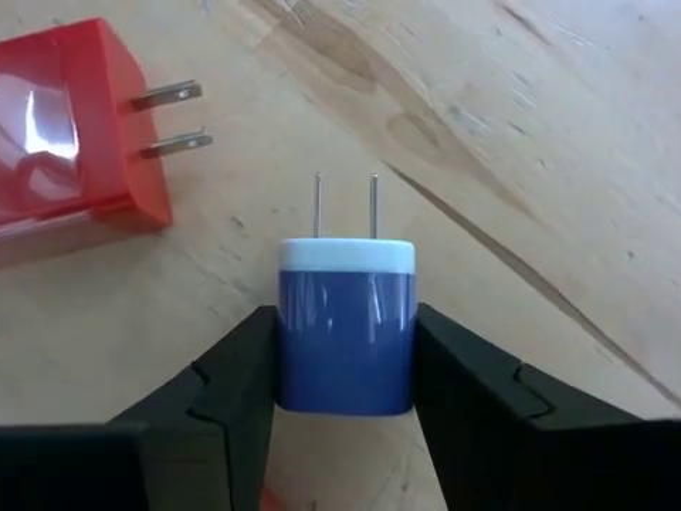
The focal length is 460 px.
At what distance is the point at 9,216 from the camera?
0.094 m

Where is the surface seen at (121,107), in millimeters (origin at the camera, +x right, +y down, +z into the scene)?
(-50, -34, 101)

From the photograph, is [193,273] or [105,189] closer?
[105,189]

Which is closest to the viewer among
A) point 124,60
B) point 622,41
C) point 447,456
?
point 447,456

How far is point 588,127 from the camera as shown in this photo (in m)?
0.128

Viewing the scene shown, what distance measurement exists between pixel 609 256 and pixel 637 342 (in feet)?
0.075

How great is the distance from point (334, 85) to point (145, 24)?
0.057m

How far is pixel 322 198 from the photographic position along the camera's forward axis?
0.123 metres

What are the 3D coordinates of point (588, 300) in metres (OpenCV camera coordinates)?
(0.063, 0.011, 0.123)

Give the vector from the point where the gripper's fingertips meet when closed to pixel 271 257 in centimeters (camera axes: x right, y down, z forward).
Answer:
(-2.1, -1.8, 1.1)

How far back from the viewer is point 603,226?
125 mm

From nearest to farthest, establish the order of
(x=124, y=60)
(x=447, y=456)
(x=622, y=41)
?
(x=447, y=456) → (x=124, y=60) → (x=622, y=41)

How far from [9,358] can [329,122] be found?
10.5 centimetres

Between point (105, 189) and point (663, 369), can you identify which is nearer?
point (105, 189)

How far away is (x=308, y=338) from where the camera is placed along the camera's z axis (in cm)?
9.6

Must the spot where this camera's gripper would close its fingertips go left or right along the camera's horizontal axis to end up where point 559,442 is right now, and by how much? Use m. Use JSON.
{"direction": "right", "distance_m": 0.021}

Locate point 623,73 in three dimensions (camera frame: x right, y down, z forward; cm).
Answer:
(7.7, -5.0, 13.0)

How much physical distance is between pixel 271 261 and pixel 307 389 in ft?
0.124

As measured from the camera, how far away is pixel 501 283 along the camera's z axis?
0.400 feet

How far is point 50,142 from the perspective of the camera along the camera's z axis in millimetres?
96

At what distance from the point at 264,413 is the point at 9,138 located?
81mm

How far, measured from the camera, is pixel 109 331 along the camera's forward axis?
0.116 meters

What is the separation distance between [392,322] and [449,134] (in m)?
0.058

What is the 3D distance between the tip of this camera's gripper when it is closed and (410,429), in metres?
0.030

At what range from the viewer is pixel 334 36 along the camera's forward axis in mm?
128

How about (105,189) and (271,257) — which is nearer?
(105,189)

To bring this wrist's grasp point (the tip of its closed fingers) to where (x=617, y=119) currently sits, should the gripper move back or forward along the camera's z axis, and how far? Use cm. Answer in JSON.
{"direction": "forward", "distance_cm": 1.9}
